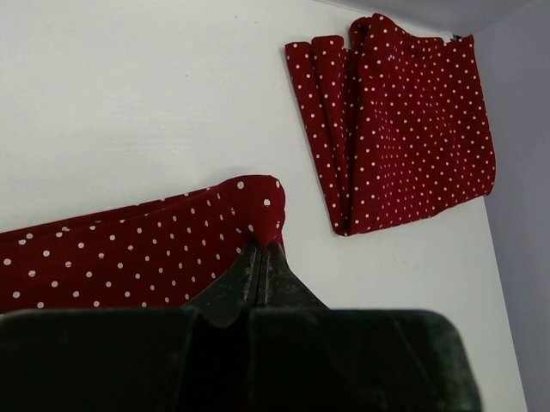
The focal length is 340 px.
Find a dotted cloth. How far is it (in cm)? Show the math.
Location: (392, 106)
Endpoints: (370, 18), (426, 217)
Apparent span = sqrt((426 - 370)^2 + (217 - 18)^2) = 207 px
Actual span ≈ 20.8 cm
Depth = focal length * actual span / apparent span = 340 * 20.8 / 207 = 34.2 cm
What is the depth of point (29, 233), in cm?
18.1
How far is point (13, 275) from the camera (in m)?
0.175
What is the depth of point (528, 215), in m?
0.473
